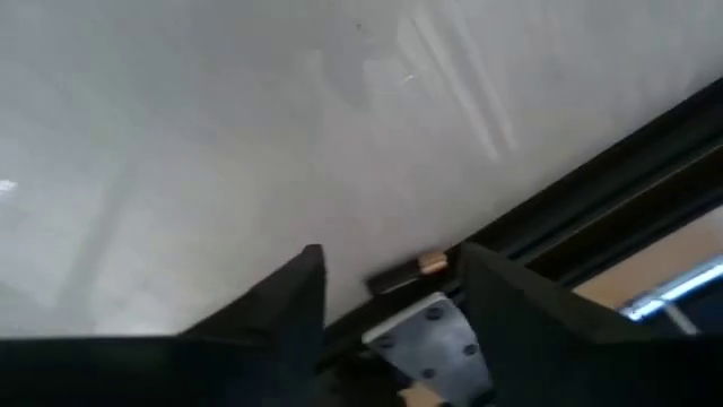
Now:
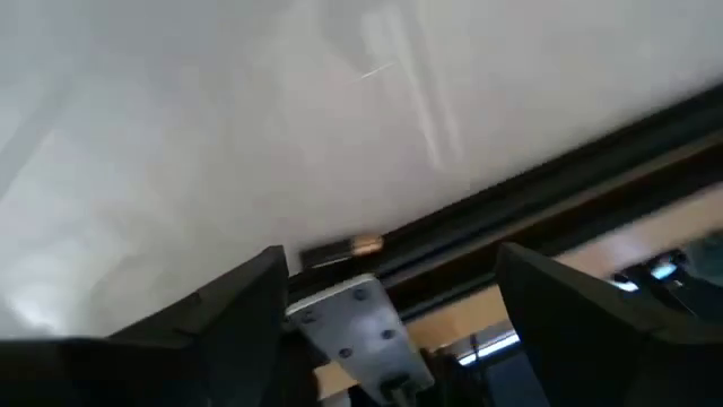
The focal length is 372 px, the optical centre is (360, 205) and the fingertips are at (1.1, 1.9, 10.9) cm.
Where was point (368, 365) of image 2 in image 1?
[455, 383]
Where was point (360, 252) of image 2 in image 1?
[429, 271]
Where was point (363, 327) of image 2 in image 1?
[442, 346]
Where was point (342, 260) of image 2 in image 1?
[411, 282]
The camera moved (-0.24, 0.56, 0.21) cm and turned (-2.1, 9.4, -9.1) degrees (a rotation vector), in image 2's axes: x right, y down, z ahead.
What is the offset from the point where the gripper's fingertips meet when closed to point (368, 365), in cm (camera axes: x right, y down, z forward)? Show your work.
In image 1: (455, 383)
Lens distortion: small
With the camera's turn undone = (455, 383) rotated by (2.1, -9.4, 9.1) degrees = (364, 370)
Shift in y = 370 − 365 = 5 px, too small to triangulate
Depth by eye ≈ 26.7 cm
Right of the camera = (x − centre x) × depth ÷ focal length = (368 − 360) × 26.7 ÷ 372 = 0.6 cm
Down from the camera = (y − centre y) × depth ÷ focal length = (365 − 205) × 26.7 ÷ 372 = 11.5 cm
From the fingertips = (right, down, depth) − fingertips = (0.6, 11.5, 26.7) − (1.1, 1.9, 10.9) = (-0.5, 9.6, 15.8) cm
Between the fingers? no
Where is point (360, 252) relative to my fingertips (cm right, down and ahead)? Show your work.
In image 1: (429, 271)
Lens distortion: small
With the camera's turn undone = (429, 271) rotated by (2.1, -9.4, 9.1) degrees = (357, 261)
Shift in y = 261 − 252 = 9 px, too small to triangulate
Depth by eye ≈ 20.3 cm
Right of the camera = (x − centre x) × depth ÷ focal length = (360 − 360) × 20.3 ÷ 372 = 0.0 cm
Down from the camera = (y − centre y) × depth ÷ focal length = (252 − 205) × 20.3 ÷ 372 = 2.6 cm
From the fingertips = (right, down, depth) − fingertips = (0.0, 2.6, 20.3) − (1.1, 1.9, 10.9) = (-1.1, 0.7, 9.4) cm
Between the fingers? no
